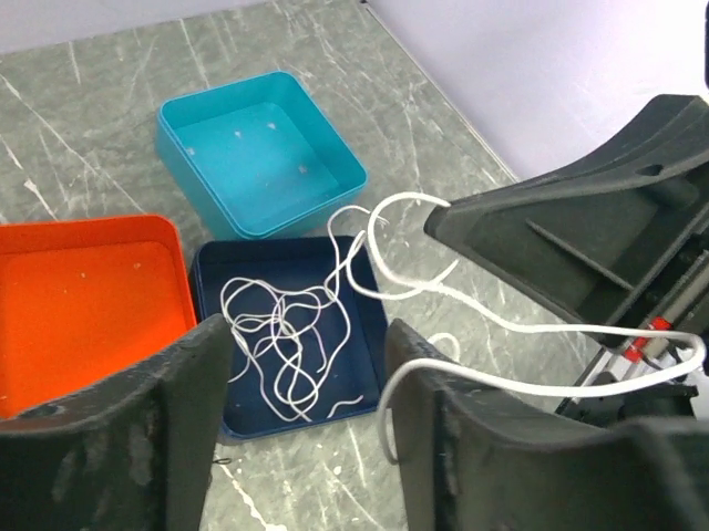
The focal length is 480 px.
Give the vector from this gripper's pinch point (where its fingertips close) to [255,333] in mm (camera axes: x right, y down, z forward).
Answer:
(-87, 51, 334)

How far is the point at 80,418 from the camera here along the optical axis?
68 mm

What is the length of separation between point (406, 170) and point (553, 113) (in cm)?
25.8

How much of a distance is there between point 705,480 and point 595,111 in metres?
0.782

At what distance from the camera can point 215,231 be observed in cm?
50.6

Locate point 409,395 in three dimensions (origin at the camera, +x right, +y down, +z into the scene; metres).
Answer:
(0.012, 0.030, 0.111)

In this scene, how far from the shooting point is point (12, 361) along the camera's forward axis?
38.4 cm

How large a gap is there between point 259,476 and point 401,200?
0.388 meters

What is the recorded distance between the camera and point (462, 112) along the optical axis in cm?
85.0

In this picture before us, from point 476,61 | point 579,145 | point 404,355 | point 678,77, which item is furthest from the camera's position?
point 476,61

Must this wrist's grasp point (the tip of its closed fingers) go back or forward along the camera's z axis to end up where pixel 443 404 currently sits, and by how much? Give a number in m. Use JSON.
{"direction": "back", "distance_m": 0.066}

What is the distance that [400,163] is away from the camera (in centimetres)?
68.6

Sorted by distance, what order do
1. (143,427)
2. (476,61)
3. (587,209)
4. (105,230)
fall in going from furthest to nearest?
(476,61) → (105,230) → (587,209) → (143,427)

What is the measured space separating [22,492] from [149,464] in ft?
0.102

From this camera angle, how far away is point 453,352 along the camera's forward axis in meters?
0.583

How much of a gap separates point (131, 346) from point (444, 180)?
0.481 metres

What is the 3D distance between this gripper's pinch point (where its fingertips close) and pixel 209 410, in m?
0.040

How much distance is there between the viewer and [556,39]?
694mm

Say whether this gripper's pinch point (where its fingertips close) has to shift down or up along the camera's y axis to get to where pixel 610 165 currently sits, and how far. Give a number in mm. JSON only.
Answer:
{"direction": "up", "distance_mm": 58}

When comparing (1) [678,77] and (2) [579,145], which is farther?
(2) [579,145]

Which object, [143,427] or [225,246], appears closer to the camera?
[143,427]

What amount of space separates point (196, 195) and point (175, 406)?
43.9 cm

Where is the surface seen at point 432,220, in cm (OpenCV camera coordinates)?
(3.0, -1.7, 18.5)

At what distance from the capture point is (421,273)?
24.17 inches

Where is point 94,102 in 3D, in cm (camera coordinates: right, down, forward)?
(-29.4, -18.5, 52.2)

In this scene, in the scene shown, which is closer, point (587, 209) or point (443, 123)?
point (587, 209)

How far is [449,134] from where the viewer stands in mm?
760
